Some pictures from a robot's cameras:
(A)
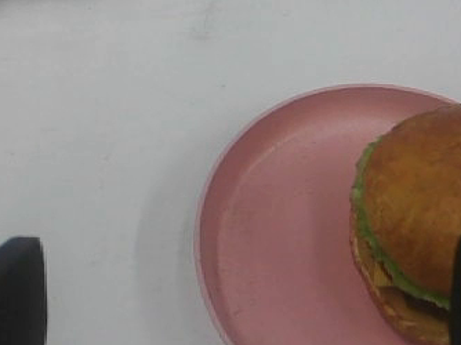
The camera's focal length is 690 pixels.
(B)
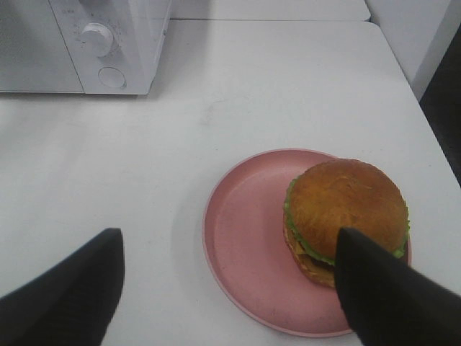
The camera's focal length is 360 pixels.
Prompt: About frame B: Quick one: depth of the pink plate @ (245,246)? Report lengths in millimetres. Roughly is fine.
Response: 377 mm

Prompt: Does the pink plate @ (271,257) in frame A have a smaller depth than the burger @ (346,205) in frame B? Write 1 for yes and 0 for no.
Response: 0

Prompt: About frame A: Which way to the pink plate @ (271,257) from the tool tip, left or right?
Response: right

